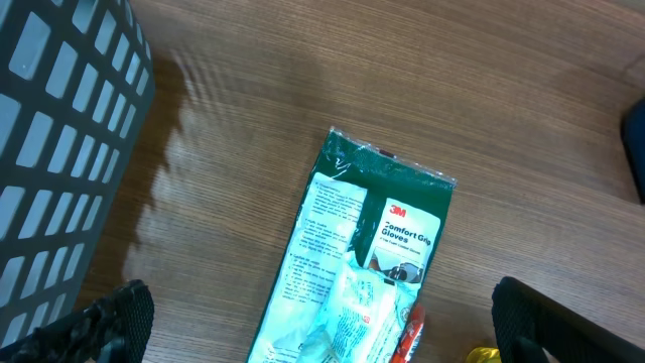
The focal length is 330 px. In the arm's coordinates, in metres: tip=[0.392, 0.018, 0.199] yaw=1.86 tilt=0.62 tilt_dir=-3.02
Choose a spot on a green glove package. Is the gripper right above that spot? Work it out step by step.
Green glove package: at (375, 203)
Spot straight below the gripper: (294, 253)
Offset right in the picture ≈ 0.073 m
Offset up in the picture ≈ 0.046 m
Picture right, in the arm's axes = (cos(yaw), sin(yaw)) = (cos(1.86), sin(1.86)) = (-0.285, 0.958)
Picture up, in the arm's axes = (-sin(yaw), cos(yaw)) = (-0.958, -0.285)
Move = offset right · picture right + offset up · picture up = 0.073 · (-0.285, 0.958) + 0.046 · (-0.958, -0.285) = (-0.065, 0.057) m
Target = tip + move = (0.392, 0.018) + (-0.065, 0.057) = (0.327, 0.075) m
Distance to move = √((-0.065)² + 0.057²) = 0.086 m
Lined up (within 0.02 m)? 0.086 ≥ 0.02, so no
